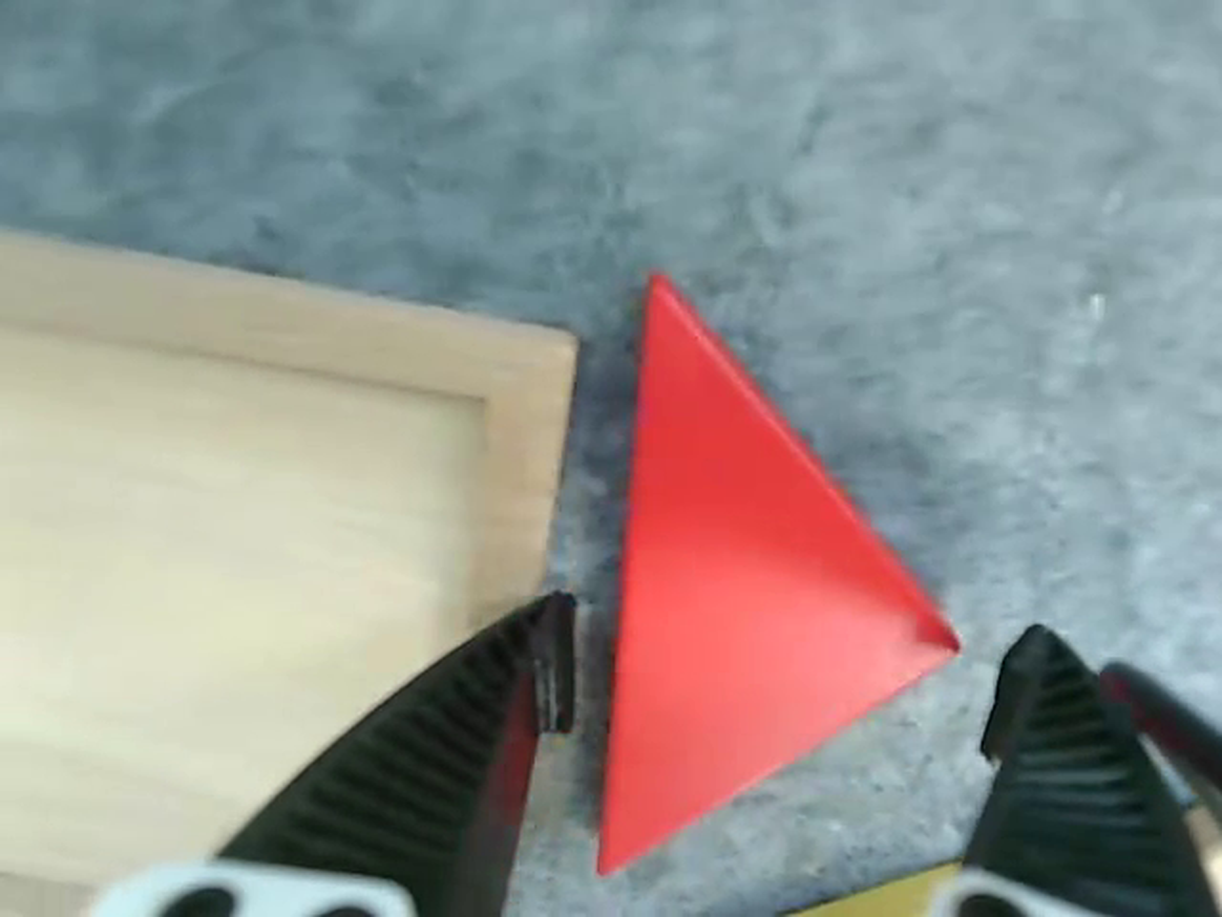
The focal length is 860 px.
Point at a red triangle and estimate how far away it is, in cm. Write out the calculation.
Pixel: (774, 621)
Opposite edges: (625, 574), (931, 600)
Size in pixels = sqrt((931 - 625)^2 + (600 - 574)^2) = 307 px
Actual size: about 4.1 cm
Depth = focal length * actual size / size in pixels = 860 * 4.1 / 307 = 11.5 cm
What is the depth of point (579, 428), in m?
0.122
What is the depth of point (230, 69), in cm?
10.8
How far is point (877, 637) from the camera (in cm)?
11.7
